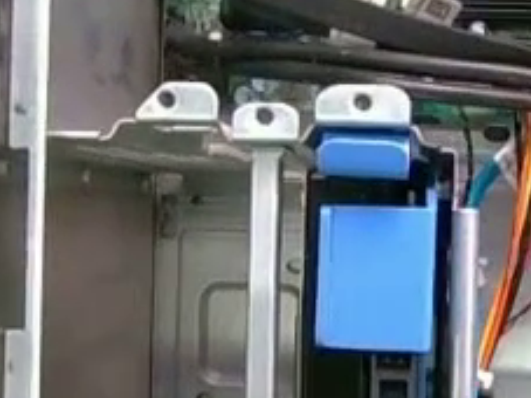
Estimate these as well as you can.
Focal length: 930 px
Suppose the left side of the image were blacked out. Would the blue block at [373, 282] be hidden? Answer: no
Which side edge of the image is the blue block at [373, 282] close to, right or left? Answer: right
